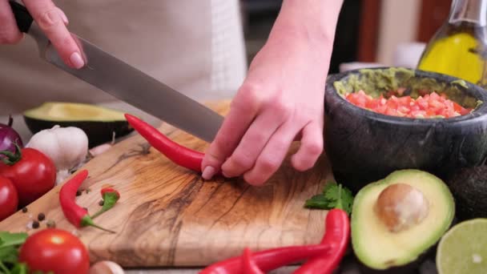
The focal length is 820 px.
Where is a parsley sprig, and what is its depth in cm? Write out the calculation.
Location: (332, 198)
Edge pixels: (306, 200), (352, 196)
Size in the image = sqrt((352 - 306)^2 + (200 - 196)^2) = 46 px
Actual size: about 3.7 cm
Depth = focal length * actual size / size in the image = 820 * 3.7 / 46 = 66.0 cm
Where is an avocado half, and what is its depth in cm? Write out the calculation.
Location: (80, 119)
Edge pixels: (23, 113), (132, 128)
Size in the image = sqrt((132 - 23)^2 + (128 - 113)^2) = 110 px
Actual size: about 10.4 cm
Depth = focal length * actual size / size in the image = 820 * 10.4 / 110 = 77.5 cm
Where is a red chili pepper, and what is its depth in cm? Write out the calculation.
Location: (167, 145)
Edge pixels: (125, 117), (200, 167)
Size in the image = sqrt((200 - 125)^2 + (167 - 117)^2) = 90 px
Actual size: about 8.0 cm
Depth = focal length * actual size / size in the image = 820 * 8.0 / 90 = 72.9 cm
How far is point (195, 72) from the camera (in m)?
0.929
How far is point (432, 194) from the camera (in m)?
0.601
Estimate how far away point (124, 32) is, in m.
0.868
